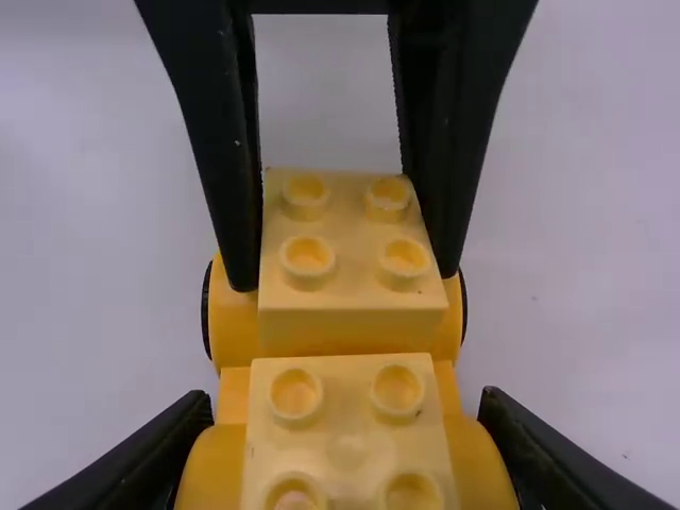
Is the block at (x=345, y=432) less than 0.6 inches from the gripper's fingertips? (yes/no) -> no
